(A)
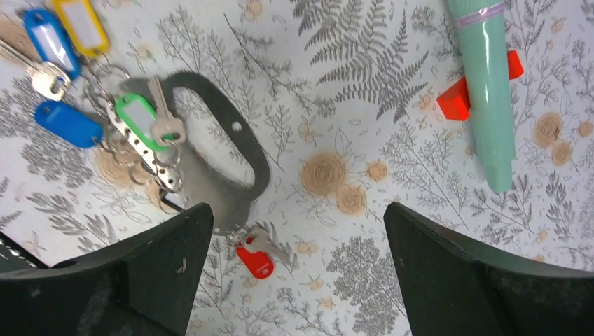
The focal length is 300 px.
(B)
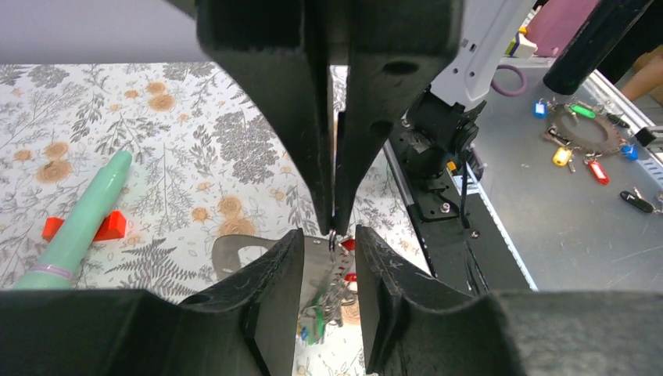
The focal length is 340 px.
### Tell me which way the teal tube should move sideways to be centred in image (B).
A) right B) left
A

